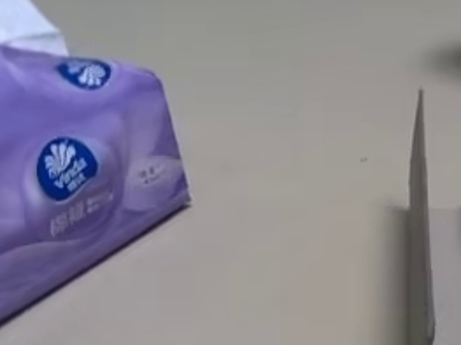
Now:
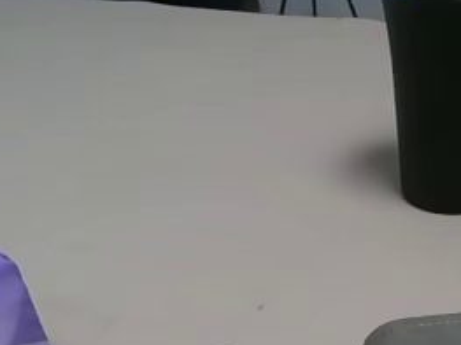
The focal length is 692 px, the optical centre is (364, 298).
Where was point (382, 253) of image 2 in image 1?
out of view
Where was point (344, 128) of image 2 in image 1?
[435, 33]
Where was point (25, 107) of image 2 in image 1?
[131, 15]
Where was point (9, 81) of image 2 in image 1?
out of view
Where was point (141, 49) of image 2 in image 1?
out of view
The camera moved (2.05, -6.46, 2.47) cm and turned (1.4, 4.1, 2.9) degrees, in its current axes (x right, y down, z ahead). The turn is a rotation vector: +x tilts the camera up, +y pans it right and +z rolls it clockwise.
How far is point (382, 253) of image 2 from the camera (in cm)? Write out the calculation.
Same point in image 1: out of view, so can't triangulate
Depth by eye: about 35.1 cm
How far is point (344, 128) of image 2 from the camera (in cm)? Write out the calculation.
Same point in image 1: (435, 33)
Lens distortion: small
Corrected for the turn = (435, 33) rotated by (-1.4, -4.1, -2.9) degrees = (372, 51)
Shift in y = 51 - 128 = -77 px
Pixels from centre = 51 - 298 = -247 px
Depth = (focal length * move down - pixels from centre * move ahead) / shift = (692 * (-6.46) - (-247) * 2.47) / (-77) = (-4470.32 - (-610.09)) / (-77) = -3860.23 / (-77) = 50.1 cm
